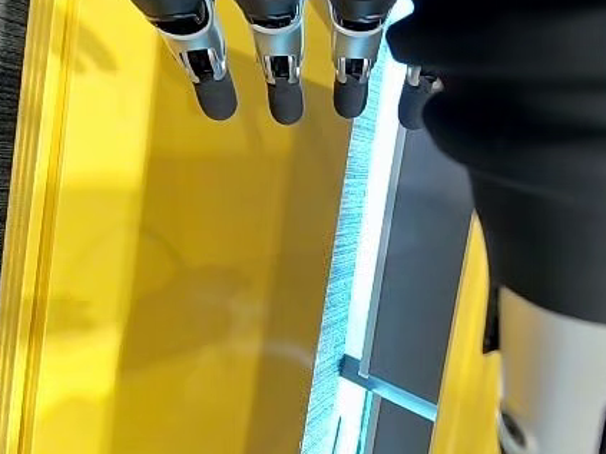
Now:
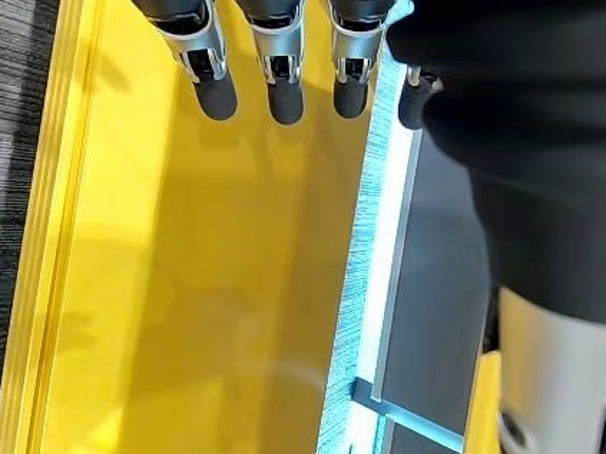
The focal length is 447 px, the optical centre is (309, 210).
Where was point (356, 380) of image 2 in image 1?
[344, 357]
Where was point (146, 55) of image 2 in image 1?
[122, 54]
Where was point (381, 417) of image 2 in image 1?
[369, 392]
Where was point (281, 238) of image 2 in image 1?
[266, 229]
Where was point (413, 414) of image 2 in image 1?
[398, 389]
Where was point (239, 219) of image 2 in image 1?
[223, 214]
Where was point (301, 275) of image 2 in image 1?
[287, 264]
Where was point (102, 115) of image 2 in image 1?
[78, 119]
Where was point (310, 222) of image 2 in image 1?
[294, 212]
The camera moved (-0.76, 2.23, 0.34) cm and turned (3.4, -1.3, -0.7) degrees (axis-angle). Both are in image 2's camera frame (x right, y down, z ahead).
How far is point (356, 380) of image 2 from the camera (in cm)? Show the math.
Match in image 1: (344, 357)
Lens distortion: small
With the camera's turn undone = (344, 357) rotated by (-3.4, 1.3, 0.7) degrees = (353, 388)
Shift in y = 388 - 380 = 8 px, too small to triangulate
Estimated depth ≈ 115.2 cm
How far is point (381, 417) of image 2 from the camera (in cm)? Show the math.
Match in image 1: (369, 392)
Lens distortion: small
With the camera's turn undone = (369, 392) rotated by (-3.4, 1.3, 0.7) degrees = (379, 425)
Shift in y = 425 - 417 = 8 px, too small to triangulate
Estimated depth ≈ 114.3 cm
